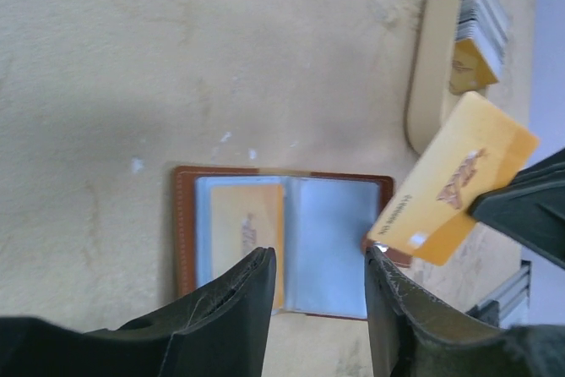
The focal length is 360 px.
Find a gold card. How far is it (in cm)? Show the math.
Position in the image: (478, 152)
Edge pixels: (408, 253), (504, 113)
Size in the image = √((504 - 408)² + (253 - 113)²) = 170 px
Real size ≈ 8.4 cm
Depth = focal length × real size / size in the image = 360 × 8.4 / 170 = 17.8 cm
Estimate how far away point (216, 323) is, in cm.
7.4
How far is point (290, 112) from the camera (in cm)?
25.7
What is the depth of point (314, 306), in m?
0.255
